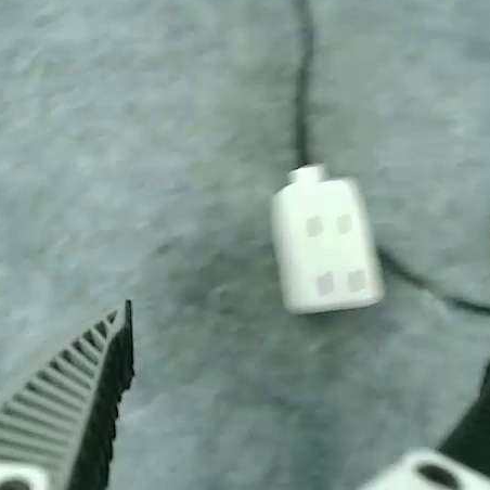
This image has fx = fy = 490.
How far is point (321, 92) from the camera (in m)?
0.215
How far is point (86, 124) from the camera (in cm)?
20.3
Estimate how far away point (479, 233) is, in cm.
20.9
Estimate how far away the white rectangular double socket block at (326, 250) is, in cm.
18.2
